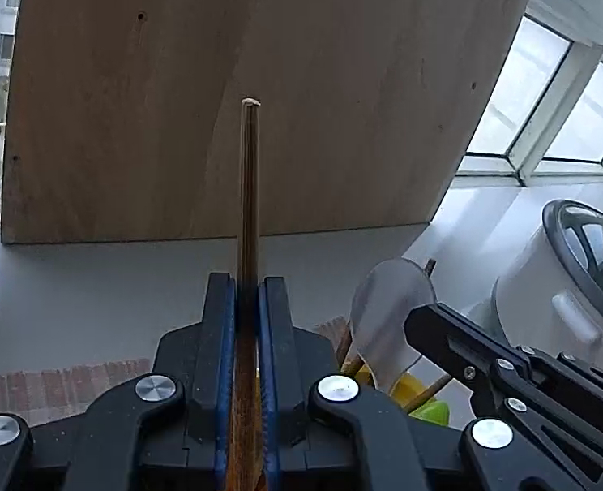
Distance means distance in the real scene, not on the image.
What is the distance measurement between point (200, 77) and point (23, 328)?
0.789 ft

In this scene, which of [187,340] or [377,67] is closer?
[187,340]

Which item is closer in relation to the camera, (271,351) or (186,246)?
(271,351)

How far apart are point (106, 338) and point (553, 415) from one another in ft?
1.046

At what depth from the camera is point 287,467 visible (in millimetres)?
73

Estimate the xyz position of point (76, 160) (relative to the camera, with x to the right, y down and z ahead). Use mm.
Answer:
(-177, -64, 361)

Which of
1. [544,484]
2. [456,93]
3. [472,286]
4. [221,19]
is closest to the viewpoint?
[544,484]

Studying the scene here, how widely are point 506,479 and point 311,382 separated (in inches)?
1.63

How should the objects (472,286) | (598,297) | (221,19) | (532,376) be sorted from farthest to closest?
(472,286), (598,297), (221,19), (532,376)

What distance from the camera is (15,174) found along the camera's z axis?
1.112ft

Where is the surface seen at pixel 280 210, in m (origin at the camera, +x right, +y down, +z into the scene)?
(-0.022, -0.036, 0.521)

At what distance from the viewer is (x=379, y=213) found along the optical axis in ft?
2.039

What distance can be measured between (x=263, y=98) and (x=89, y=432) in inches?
15.10

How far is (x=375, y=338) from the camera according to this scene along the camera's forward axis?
0.213 meters

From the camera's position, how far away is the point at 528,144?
95.8 centimetres

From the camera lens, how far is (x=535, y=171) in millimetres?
1053

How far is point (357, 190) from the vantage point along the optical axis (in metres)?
0.566

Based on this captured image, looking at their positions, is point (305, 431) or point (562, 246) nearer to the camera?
point (305, 431)

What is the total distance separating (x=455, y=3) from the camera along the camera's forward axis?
468mm

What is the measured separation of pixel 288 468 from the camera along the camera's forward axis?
7.3 cm

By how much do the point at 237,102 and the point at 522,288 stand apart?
14.01 inches

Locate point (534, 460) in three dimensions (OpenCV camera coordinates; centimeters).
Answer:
(3.8, 3.6, 6.9)

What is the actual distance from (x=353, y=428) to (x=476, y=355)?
115 millimetres
